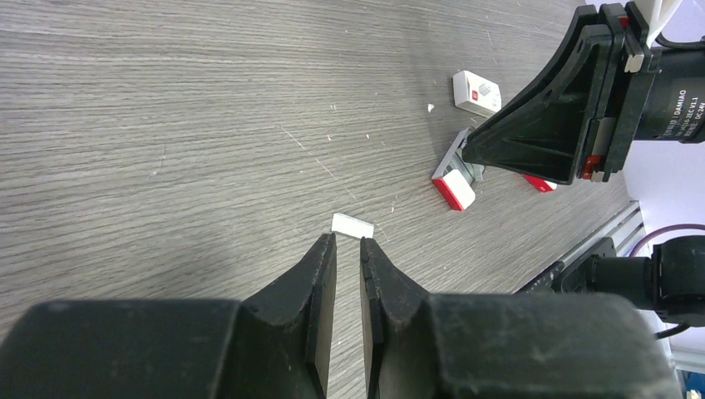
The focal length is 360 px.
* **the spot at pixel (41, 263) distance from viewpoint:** 14.1 centimetres.
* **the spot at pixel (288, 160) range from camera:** 21.7 centimetres.
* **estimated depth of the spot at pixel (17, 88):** 14.4 centimetres.
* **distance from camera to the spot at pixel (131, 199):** 16.4 centimetres.
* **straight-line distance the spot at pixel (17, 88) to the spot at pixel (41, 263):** 7.1 centimetres.
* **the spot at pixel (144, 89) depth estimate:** 17.3 centimetres.
